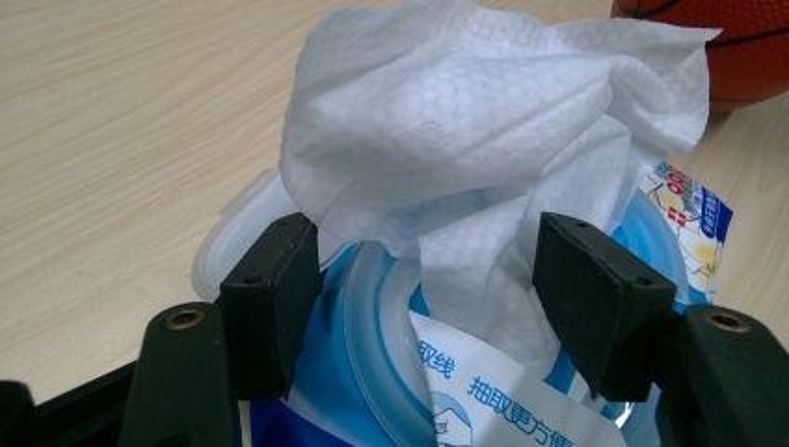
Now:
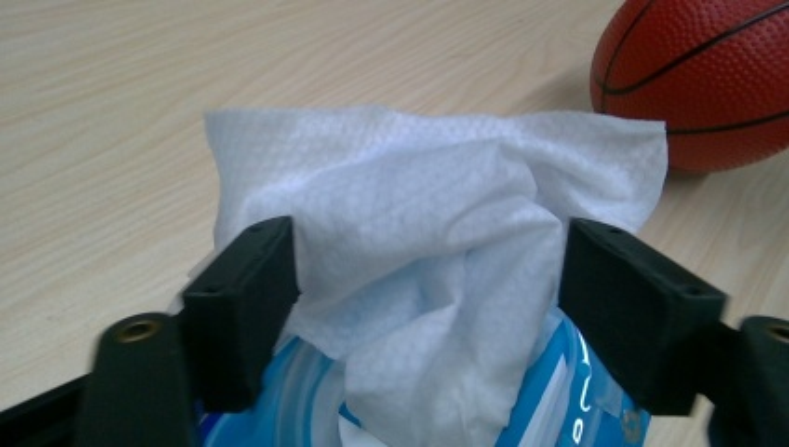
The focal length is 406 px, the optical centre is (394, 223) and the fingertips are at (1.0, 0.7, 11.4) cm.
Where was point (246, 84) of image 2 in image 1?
[258, 52]
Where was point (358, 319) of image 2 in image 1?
[417, 220]
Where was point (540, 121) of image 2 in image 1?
[584, 29]
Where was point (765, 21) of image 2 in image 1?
out of view
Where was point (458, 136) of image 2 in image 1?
[510, 40]
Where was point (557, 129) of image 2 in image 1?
[599, 38]
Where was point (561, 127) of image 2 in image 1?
[604, 36]
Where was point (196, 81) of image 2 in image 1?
[208, 50]
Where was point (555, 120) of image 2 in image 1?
[600, 27]
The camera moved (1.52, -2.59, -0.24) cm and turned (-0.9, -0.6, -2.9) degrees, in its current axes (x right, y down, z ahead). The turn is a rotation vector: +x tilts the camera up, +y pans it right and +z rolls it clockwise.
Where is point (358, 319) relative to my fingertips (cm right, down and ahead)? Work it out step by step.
Same point in image 1: (417, 220)
Lens distortion: small
Corrected for the turn = (417, 220) rotated by (0.9, 0.6, 2.9) degrees = (422, 215)
Disparity in y = 215 − 319 = -104 px
Pixels from centre = 215 − 223 = -8 px
Depth = (focal length × move down − pixels from centre × move ahead) / disparity = (406 × (-2.59) − (-8) × (-0.24)) / (-104) = (-1051.54 − 1.92) / (-104) = -1053.46 / (-104) = 10.1 cm
Right of the camera = (x − centre x) × depth / focal length = (358 − 394) × 10.1 / 406 = -0.9 cm
Down from the camera = (y − centre y) × depth / focal length = (319 − 223) × 10.1 / 406 = 2.4 cm
From the fingertips = (right, down, depth) − fingertips = (-0.9, 2.4, 10.1) − (1.0, 0.7, 11.4) = (-1.9, 1.7, -1.3) cm
Would closing now pinch that exact spot? maybe
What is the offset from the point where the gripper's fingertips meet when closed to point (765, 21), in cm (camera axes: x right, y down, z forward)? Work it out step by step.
Same point in image 1: out of view, so can't triangulate
Depth ≈ 18.7 cm
Right of the camera = (x − centre x) × depth / focal length = (765 − 394) × 18.7 / 406 = 17.1 cm
Down from the camera = (y − centre y) × depth / focal length = (21 − 223) × 18.7 / 406 = -9.3 cm
From the fingertips = (right, down, depth) − fingertips = (17.1, -9.3, 18.7) − (1.0, 0.7, 11.4) = (16.1, -10.0, 7.3) cm
Would closing now pinch that exact spot? no
